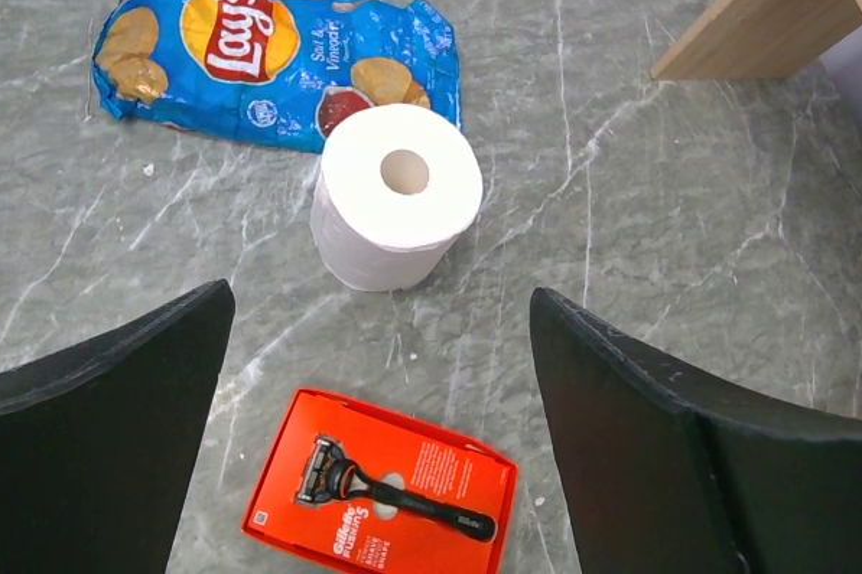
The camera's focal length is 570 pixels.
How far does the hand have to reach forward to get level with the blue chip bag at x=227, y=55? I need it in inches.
12.6 inches
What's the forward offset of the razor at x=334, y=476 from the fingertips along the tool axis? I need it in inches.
1.3 inches
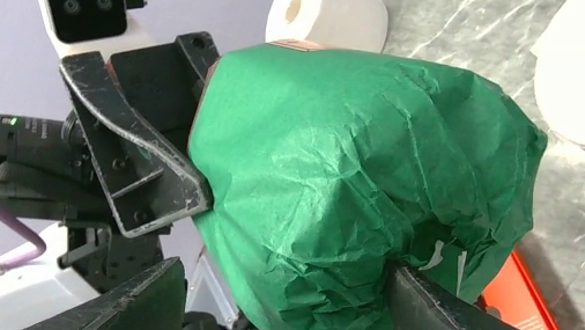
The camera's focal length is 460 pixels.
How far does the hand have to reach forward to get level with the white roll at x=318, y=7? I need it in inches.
15.4 inches
